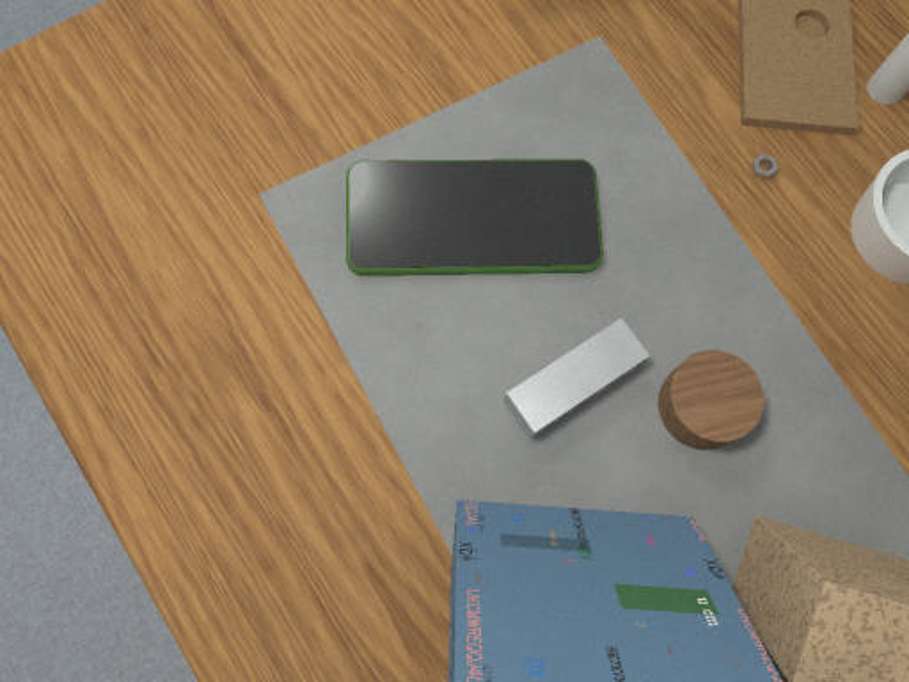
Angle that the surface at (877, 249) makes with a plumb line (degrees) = 7 deg
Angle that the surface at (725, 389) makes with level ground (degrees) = 0 deg
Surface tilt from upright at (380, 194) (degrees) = 90 deg
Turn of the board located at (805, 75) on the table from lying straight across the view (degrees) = 85 deg
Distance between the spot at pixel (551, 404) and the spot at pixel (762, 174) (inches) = 8 in
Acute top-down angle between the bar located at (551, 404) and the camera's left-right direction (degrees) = 34 deg
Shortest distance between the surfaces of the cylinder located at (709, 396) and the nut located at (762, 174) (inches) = 5 in
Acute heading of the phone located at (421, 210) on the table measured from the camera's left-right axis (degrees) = 2 deg
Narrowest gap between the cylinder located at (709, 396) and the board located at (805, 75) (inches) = 6 in
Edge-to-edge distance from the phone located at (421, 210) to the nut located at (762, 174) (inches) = 4 in
